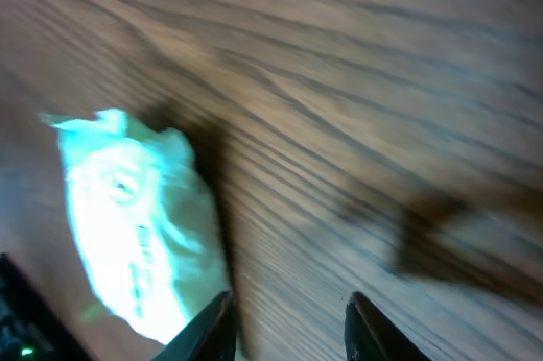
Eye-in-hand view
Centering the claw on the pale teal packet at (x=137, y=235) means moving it 58 mm to the left and 1 mm up.
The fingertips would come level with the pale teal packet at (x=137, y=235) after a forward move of 37 mm.
